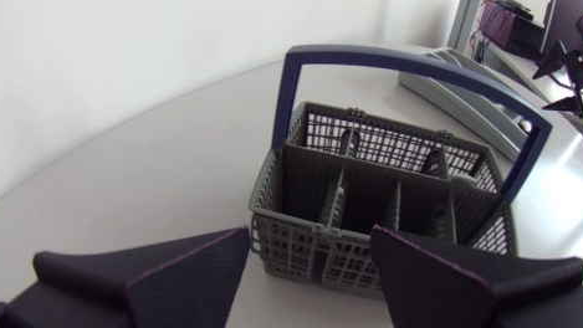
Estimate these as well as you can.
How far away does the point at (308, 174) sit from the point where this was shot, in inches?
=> Estimated at 10.1 inches.
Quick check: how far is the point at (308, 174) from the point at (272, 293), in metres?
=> Straight line: 0.127 metres.
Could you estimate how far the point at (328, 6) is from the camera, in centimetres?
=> 65.4 centimetres.
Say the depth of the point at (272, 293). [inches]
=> The camera is 10.4 inches from the point at (272, 293).
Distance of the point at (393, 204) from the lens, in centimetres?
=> Somewhere near 22.3 centimetres.
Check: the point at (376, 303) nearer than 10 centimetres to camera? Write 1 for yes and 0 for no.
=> 0
